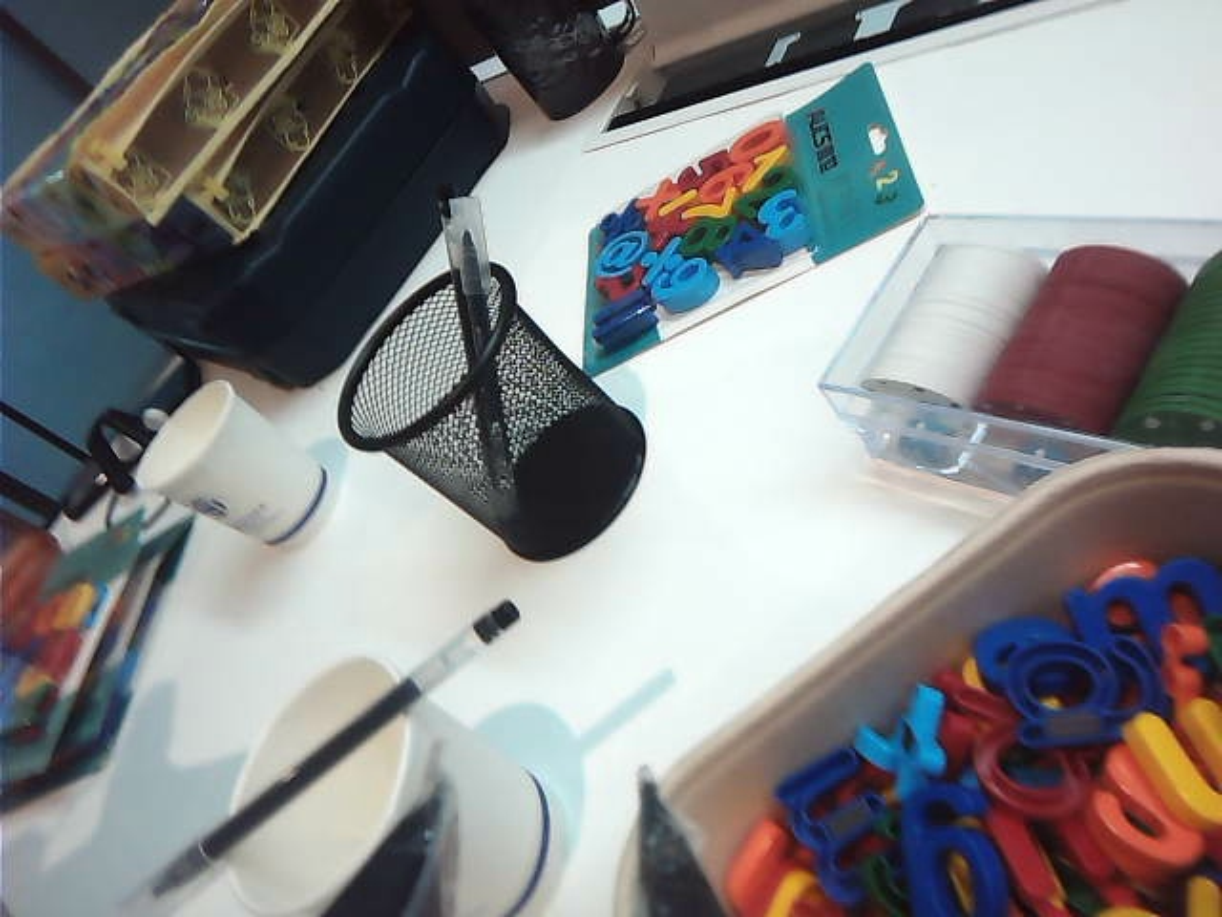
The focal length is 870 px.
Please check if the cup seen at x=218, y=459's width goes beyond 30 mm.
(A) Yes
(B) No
(A) Yes
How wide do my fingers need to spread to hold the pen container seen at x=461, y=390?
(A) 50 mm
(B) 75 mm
(B) 75 mm
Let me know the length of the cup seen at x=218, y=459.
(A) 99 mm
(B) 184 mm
(A) 99 mm
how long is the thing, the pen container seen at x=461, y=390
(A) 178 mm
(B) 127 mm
(B) 127 mm
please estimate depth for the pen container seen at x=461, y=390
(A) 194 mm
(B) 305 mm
(B) 305 mm
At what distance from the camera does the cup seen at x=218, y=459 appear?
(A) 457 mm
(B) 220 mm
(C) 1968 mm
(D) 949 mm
(A) 457 mm
